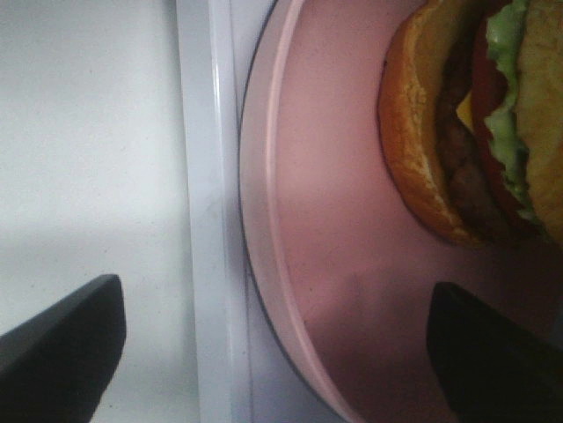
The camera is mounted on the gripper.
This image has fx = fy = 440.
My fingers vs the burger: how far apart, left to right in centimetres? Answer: right by 6.6
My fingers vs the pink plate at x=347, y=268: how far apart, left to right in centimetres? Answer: right by 2.6
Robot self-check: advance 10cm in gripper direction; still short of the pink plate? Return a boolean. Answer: false
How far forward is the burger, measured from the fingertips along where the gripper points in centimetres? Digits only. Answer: 5.2
